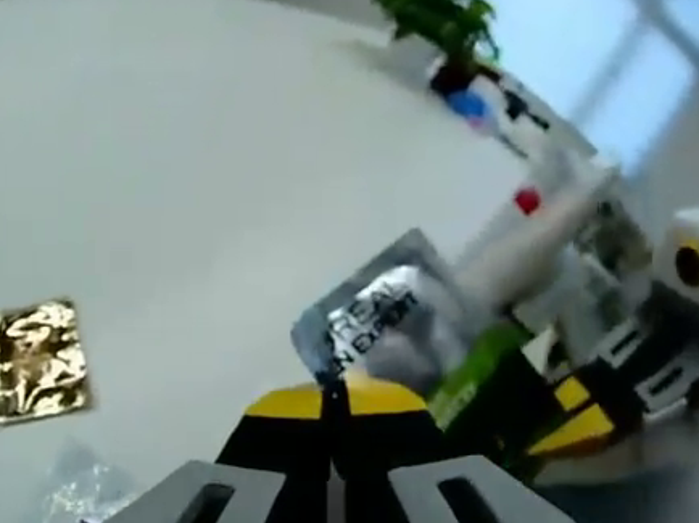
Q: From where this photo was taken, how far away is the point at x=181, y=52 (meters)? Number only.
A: 0.379
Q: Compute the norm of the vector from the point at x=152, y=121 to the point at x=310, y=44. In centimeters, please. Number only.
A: 55.5
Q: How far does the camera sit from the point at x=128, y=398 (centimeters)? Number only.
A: 13.3
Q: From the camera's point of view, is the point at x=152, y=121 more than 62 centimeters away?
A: no
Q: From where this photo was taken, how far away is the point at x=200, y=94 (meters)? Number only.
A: 0.328
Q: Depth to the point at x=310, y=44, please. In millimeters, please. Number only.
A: 667
